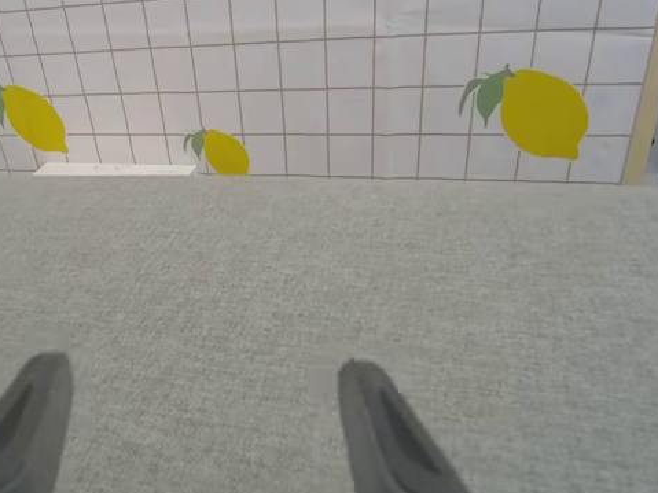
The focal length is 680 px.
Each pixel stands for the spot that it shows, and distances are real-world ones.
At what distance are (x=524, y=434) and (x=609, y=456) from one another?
0.050ft

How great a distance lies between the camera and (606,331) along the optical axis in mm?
178

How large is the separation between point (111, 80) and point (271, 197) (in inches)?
23.98

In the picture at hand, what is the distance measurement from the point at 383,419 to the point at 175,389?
7.7 cm

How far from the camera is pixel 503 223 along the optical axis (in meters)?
0.23

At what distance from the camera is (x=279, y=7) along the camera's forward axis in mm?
722

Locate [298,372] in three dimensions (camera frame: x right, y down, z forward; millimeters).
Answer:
(-7, 30, 162)

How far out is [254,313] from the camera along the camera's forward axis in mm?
185

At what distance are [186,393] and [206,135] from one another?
0.68 metres

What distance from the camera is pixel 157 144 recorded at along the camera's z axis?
0.82 m

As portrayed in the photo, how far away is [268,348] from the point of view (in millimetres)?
171

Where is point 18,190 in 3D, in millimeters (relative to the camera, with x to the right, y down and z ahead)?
(-129, -25, 271)

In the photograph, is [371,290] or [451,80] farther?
[451,80]

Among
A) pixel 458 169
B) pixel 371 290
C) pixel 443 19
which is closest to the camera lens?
pixel 371 290

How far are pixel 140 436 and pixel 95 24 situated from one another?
2.356 ft

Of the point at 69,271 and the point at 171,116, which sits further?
the point at 171,116

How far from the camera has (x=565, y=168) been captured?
764 mm

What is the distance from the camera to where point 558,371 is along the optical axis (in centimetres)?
16.4

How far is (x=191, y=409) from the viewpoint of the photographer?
0.15 meters

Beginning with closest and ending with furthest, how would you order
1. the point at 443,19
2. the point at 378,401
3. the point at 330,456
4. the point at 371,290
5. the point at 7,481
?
the point at 7,481 → the point at 378,401 → the point at 330,456 → the point at 371,290 → the point at 443,19

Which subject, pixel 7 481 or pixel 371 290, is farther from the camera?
pixel 371 290

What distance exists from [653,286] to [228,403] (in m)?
0.12

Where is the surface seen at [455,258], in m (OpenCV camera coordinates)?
(0.036, 0.004, 0.210)
